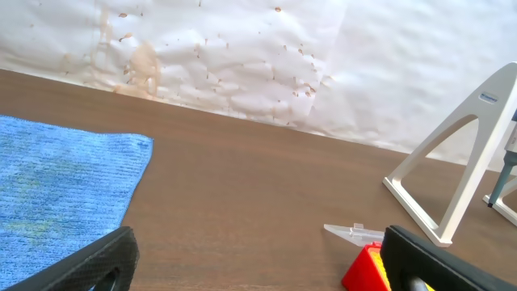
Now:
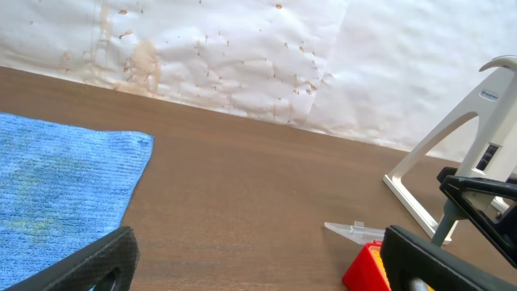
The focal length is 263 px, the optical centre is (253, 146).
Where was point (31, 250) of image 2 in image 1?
[31, 253]
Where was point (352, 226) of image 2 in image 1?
[352, 228]
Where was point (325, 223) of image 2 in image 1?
[325, 225]
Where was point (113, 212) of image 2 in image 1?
[113, 214]
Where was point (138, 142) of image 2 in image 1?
[138, 145]
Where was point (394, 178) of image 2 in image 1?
[394, 180]
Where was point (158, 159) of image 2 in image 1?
[158, 162]
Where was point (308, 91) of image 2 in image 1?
[308, 94]
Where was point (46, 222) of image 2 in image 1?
[46, 225]
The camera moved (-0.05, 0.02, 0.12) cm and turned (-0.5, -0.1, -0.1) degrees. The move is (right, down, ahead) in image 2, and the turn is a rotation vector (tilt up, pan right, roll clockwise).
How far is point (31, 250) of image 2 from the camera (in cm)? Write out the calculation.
Match in image 1: (31, 253)
Lens distortion: small
Without the rotation = (31, 253) rotated by (0.5, 0.1, 0.1) degrees = (32, 250)
Disparity in x = 32 - 31 = 1 px, too small to triangulate
Estimated depth ≈ 23.3 cm
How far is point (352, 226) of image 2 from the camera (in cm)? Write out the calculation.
Match in image 1: (352, 228)
Lens distortion: small
Without the rotation = (352, 228) rotated by (0.5, 0.1, 0.1) degrees = (352, 226)
Disparity in x = 352 - 352 = 0 px, too small to triangulate
Estimated depth ≈ 39.4 cm
